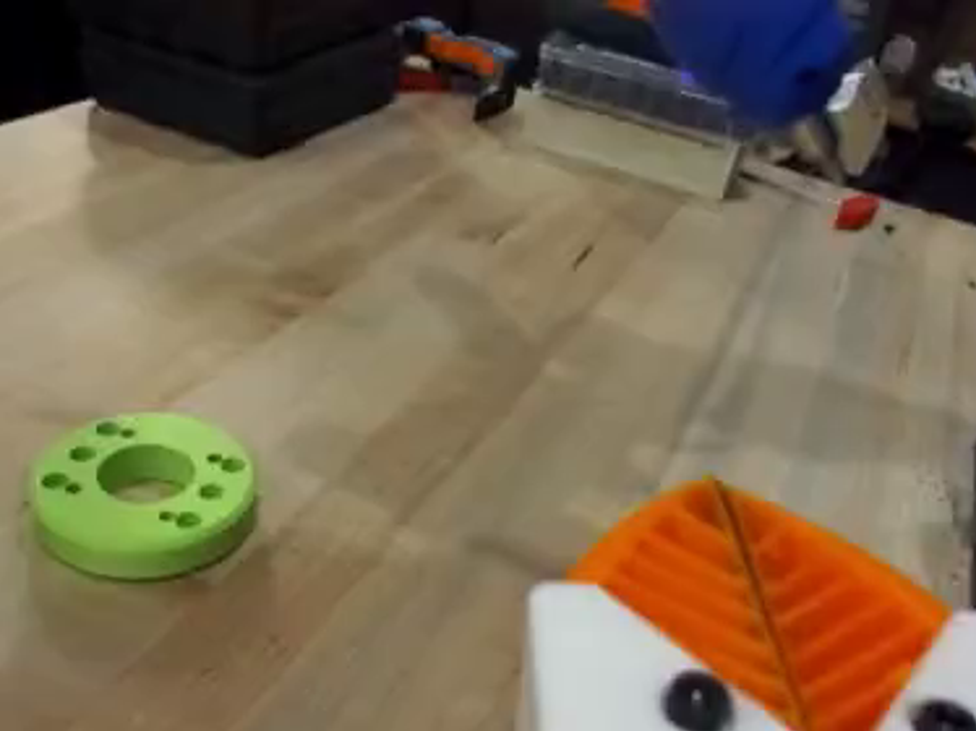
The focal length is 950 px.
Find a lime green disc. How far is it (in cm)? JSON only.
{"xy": [142, 481], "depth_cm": 41.1}
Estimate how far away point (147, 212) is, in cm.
62.3
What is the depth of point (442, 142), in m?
0.821
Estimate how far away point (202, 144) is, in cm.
72.8
